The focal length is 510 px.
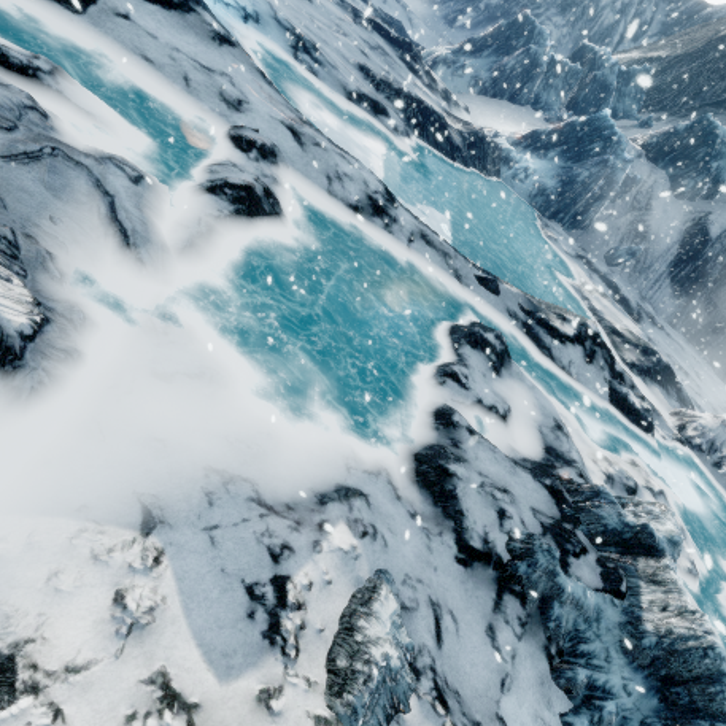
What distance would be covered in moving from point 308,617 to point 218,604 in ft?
2.15

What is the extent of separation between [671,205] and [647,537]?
114 feet

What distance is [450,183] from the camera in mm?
20142

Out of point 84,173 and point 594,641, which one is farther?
point 84,173

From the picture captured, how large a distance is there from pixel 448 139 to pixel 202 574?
2250 centimetres

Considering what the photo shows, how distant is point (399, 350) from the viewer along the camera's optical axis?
8.21m

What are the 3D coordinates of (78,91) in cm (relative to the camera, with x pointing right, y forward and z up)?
(-364, 670, 346)

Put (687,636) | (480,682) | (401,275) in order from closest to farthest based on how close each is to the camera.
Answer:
(480,682)
(687,636)
(401,275)

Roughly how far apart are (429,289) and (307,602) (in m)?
7.87

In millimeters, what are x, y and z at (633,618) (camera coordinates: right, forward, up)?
(2889, 5307, -2747)

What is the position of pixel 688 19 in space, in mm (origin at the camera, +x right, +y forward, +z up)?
(47497, 77074, 49825)

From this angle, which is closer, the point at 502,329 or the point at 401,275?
the point at 401,275

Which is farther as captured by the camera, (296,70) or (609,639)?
(296,70)

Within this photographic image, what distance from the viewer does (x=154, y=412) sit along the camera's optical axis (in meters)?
4.23

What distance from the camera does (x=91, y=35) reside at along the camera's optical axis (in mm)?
7977

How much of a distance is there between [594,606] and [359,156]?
12.3 metres

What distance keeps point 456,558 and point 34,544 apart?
367 cm

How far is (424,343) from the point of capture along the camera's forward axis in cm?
885

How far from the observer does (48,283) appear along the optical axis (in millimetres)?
4286

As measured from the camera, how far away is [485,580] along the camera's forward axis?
5.03 meters

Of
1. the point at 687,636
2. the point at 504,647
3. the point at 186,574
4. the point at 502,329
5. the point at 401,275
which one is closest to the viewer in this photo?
the point at 186,574

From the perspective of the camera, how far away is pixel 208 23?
34.6 ft

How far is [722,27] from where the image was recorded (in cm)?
4766
